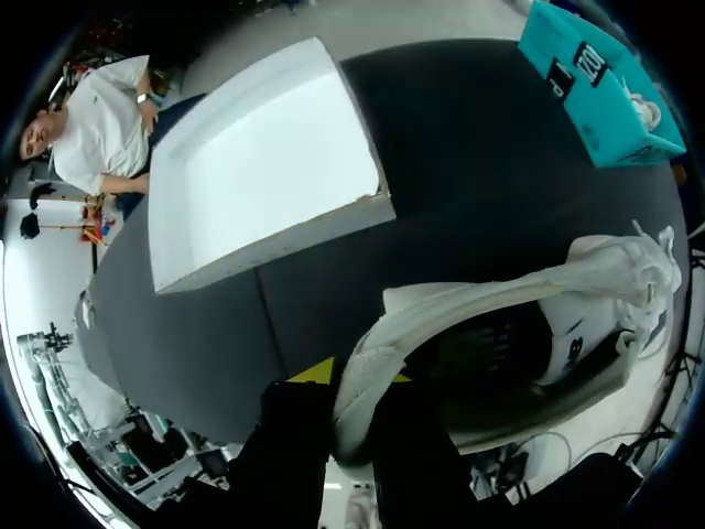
Prompt: In this picture, how far from the camera is pixel (x=400, y=171) in centimetres? Just the number.
Response: 27.9

Prompt: In this picture, how far from the camera is pixel (x=190, y=258) in centimetres? Just the number.
Response: 36.8

Prompt: In this picture, how far from the camera is pixel (x=273, y=118) in centimetres? Just the number.
Response: 32.2

Prompt: In this picture, how far from the camera is pixel (x=396, y=224) in centimetres? Just the number.
Response: 28.4

